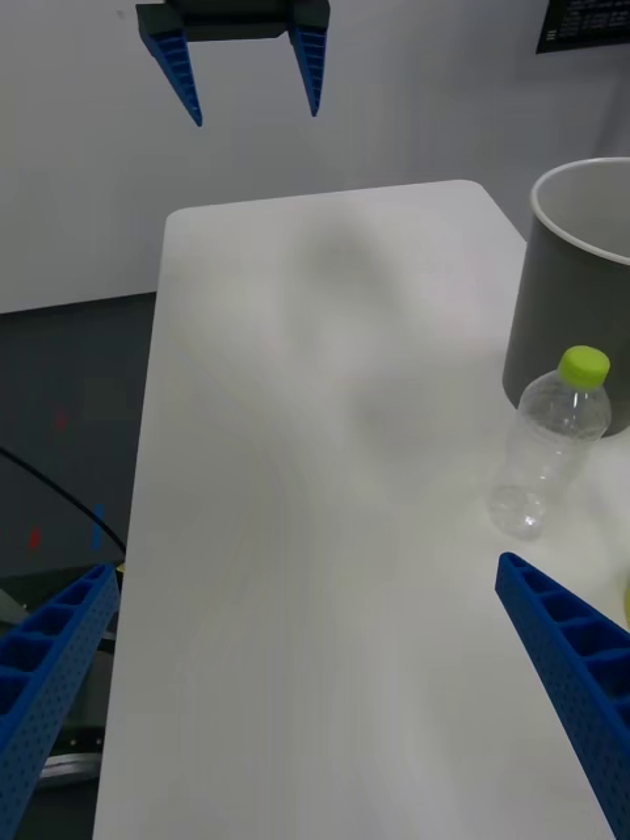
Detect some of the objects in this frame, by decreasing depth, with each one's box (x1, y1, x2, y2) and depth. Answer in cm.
- gray trash bin: [503, 158, 630, 434], 44.3 cm
- clear plastic bottle: [488, 346, 610, 539], 37.9 cm

